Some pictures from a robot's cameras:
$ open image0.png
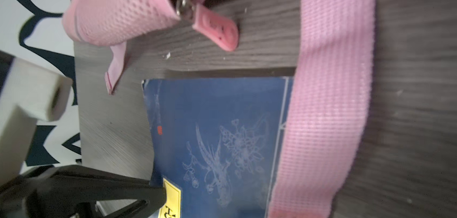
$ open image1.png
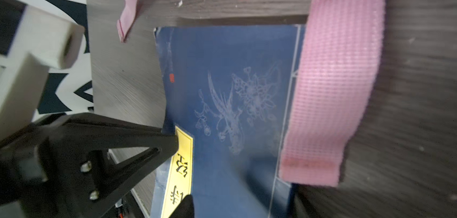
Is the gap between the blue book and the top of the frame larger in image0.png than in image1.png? yes
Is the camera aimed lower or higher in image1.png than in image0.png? lower
